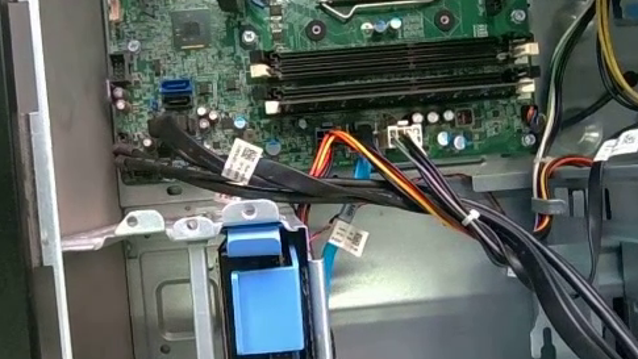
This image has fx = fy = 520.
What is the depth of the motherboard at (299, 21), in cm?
30.3
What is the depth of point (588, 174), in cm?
25.4
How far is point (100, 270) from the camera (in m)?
0.26
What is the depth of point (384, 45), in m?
0.30
